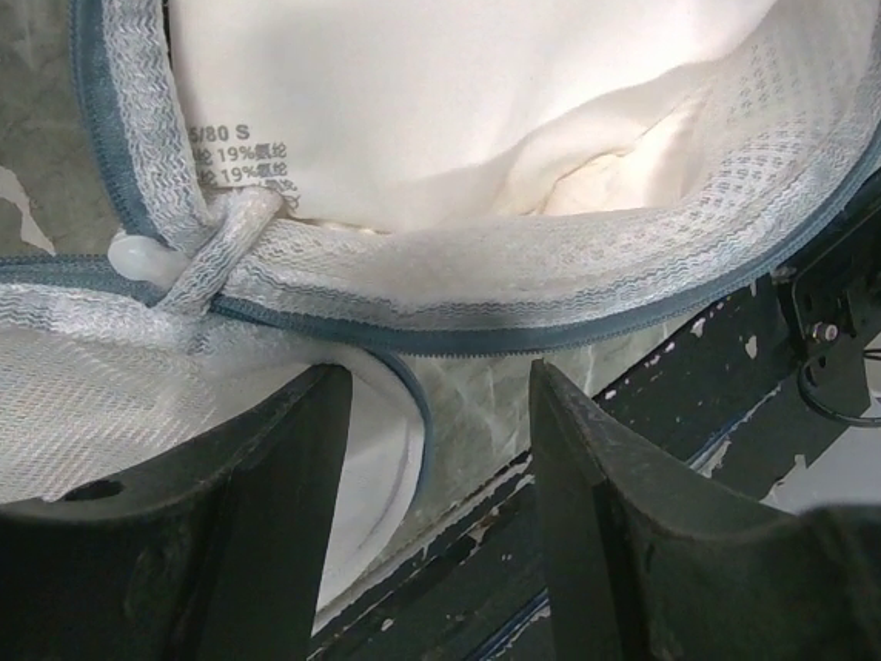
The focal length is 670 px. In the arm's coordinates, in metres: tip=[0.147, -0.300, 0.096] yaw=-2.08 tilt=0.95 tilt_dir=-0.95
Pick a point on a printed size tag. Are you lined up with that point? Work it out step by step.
Printed size tag: at (239, 161)
Where the gripper would land if lowered vertically: (315, 331)
Offset right in the picture ≈ -0.044 m
Offset up in the picture ≈ 0.043 m
Picture right, in the arm's axes = (cos(yaw), sin(yaw)) = (cos(-2.08), sin(-2.08)) = (-0.487, -0.873)
Picture up, in the arm's axes = (-sin(yaw), cos(yaw)) = (0.873, -0.487)
Move = offset right × picture right + offset up × picture up = -0.044 × (-0.487, -0.873) + 0.043 × (0.873, -0.487) = (0.059, 0.017) m
New position = tip + move = (0.147, -0.300) + (0.059, 0.017) = (0.206, -0.283) m
Distance to move = √(0.059² + 0.017²) = 0.061 m
Lined up (within 0.02 m)? 0.061 ≥ 0.02, so no
